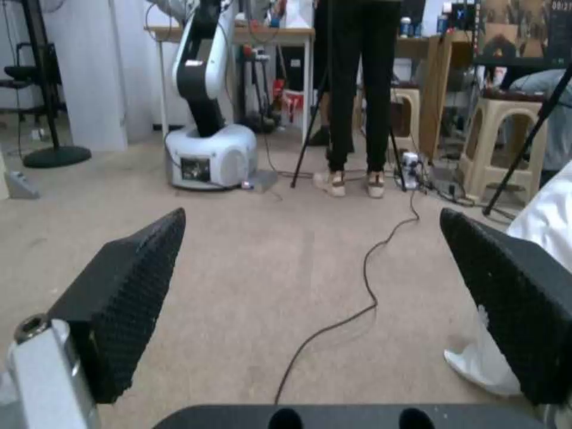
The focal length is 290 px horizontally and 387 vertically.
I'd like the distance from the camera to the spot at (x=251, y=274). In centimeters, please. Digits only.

109.9

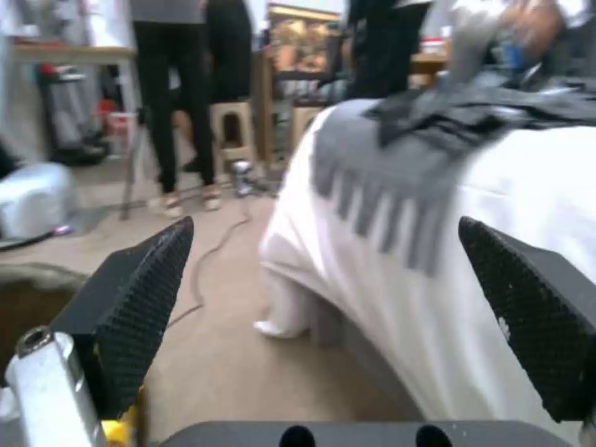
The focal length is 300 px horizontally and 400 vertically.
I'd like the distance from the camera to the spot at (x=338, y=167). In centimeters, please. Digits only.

64.1

